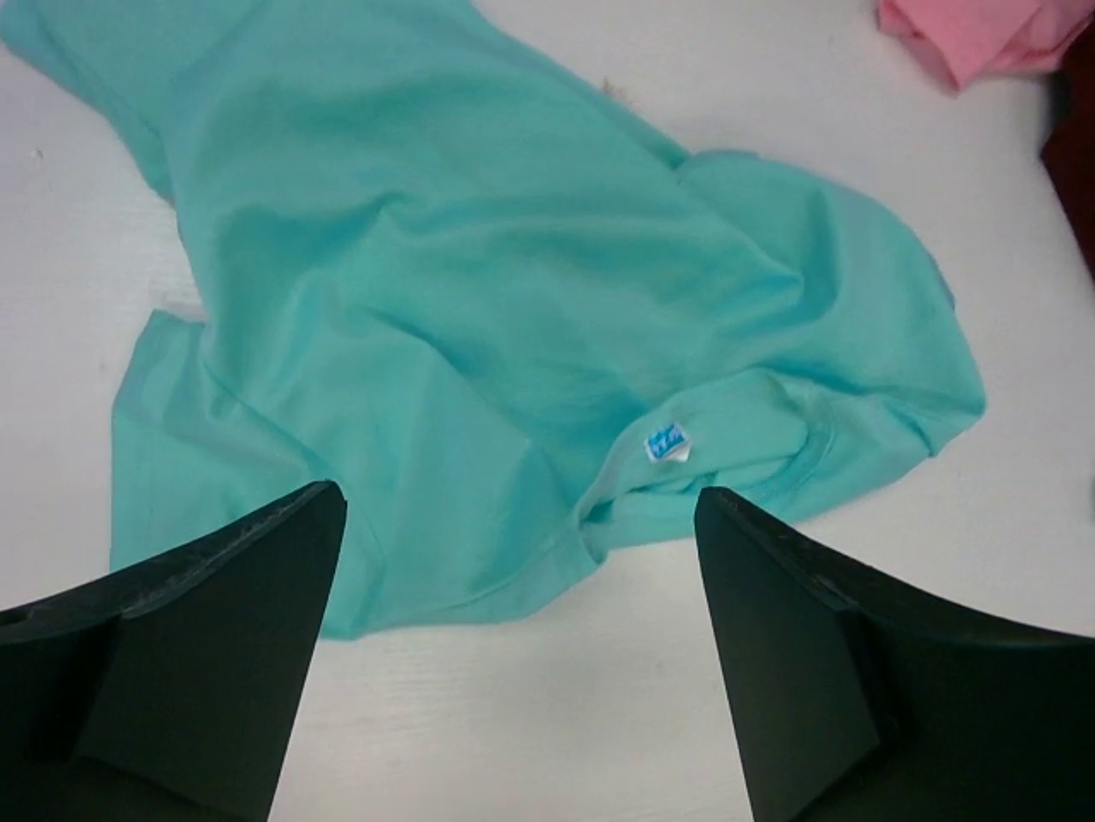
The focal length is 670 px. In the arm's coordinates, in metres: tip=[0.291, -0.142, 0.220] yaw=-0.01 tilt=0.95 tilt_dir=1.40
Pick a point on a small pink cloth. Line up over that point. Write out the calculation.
Small pink cloth: pixel (964, 38)
Spot straight below the gripper: (451, 472)
Gap right in the image ~ 0.290 m
Gap up in the image ~ 0.248 m
Image right, in the arm's axes = (cos(yaw), sin(yaw)) = (cos(-0.01), sin(-0.01)) = (1.000, -0.010)
Image up, in the arm's axes = (-sin(yaw), cos(yaw)) = (0.010, 1.000)
Move = gap right * image right + gap up * image up = 0.290 * (1.000, -0.010) + 0.248 * (0.010, 1.000) = (0.292, 0.245) m
Goal = tip + move = (0.291, -0.142) + (0.292, 0.245) = (0.583, 0.103) m
Distance to move = sqrt(0.292**2 + 0.245**2) = 0.381 m
Already lined up (within 0.02 m)? 0.381 >= 0.02, so no
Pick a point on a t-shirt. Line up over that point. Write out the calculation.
T-shirt: pixel (526, 321)
Spot straight below the gripper: (451, 472)
Gap right in the image ~ 0.038 m
Gap up in the image ~ 0.077 m
Image right, in the arm's axes = (cos(yaw), sin(yaw)) = (cos(-0.01), sin(-0.01)) = (1.000, -0.010)
Image up, in the arm's axes = (-sin(yaw), cos(yaw)) = (0.010, 1.000)
Move = gap right * image right + gap up * image up = 0.038 * (1.000, -0.010) + 0.077 * (0.010, 1.000) = (0.039, 0.077) m
Goal = tip + move = (0.291, -0.142) + (0.039, 0.077) = (0.330, -0.065) m
Distance to move = sqrt(0.039**2 + 0.077**2) = 0.086 m
Already lined up (within 0.02 m)? 0.086 >= 0.02, so no
